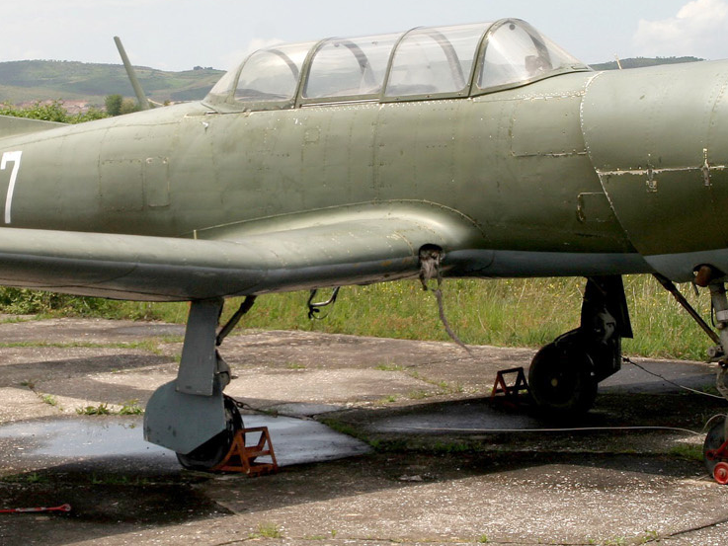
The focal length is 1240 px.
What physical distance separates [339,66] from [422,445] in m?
2.51

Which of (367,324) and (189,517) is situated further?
(367,324)

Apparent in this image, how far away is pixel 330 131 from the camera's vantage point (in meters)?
8.04

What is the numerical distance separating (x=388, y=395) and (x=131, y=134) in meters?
2.83

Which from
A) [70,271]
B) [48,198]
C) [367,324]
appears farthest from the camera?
[367,324]

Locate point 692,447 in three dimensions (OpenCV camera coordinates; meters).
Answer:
(1.95, 1.04, 7.76)

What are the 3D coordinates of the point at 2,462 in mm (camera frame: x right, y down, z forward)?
(-2196, 1158, 7431)

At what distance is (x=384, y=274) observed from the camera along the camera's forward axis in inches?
290

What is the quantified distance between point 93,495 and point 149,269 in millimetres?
1336

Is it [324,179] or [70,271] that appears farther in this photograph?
[324,179]

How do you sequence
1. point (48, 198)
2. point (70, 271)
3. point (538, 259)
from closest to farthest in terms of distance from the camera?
point (70, 271), point (538, 259), point (48, 198)

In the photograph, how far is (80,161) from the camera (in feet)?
30.3

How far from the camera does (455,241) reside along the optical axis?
761 cm

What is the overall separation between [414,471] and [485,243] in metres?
1.44

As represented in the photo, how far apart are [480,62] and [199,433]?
281 centimetres

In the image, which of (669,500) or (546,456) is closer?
(669,500)

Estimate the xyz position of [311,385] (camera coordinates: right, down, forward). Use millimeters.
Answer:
(-431, 915, 10174)

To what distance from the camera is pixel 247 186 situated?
8360 millimetres

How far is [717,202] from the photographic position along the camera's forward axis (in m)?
6.77

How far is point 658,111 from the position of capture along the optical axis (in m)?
6.89

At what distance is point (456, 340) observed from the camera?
23.3 feet

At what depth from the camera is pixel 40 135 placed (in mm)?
9904

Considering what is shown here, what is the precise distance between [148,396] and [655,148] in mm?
4708
